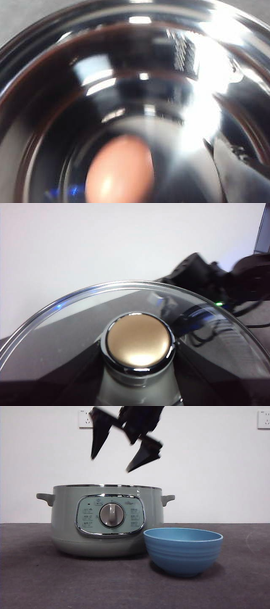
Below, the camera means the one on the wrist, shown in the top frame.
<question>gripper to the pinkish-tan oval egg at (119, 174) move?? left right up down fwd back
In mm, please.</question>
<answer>It's 9 millimetres to the right, 63 millimetres down and 72 millimetres forward.</answer>
